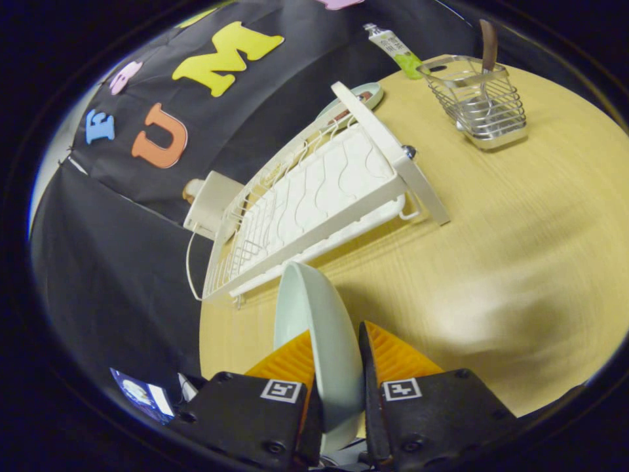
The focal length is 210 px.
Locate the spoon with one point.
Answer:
(487,45)

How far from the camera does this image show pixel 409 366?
7.3cm

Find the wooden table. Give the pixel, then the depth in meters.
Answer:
[508, 263], 0.118 meters

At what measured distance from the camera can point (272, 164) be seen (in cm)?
37.5

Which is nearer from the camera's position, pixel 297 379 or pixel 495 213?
pixel 297 379

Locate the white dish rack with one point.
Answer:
[313, 197]

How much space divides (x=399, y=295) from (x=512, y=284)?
0.374 ft

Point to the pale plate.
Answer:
(315, 328)

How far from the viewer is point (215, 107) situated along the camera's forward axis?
1.873 feet

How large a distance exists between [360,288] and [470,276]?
125 mm

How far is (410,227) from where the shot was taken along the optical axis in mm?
213

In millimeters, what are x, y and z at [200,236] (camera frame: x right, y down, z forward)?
(-642, 2, 1053)

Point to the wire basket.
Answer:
(482, 108)

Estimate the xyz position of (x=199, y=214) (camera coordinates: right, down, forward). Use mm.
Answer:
(-326, -69, 528)

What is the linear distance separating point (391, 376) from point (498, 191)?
20.4 cm

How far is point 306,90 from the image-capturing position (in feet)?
1.83

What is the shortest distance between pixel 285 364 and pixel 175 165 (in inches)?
39.15

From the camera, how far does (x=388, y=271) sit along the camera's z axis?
21.5 cm

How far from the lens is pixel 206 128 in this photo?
63.8 centimetres

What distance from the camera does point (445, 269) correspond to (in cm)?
16.6

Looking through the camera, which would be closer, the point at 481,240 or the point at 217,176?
the point at 481,240
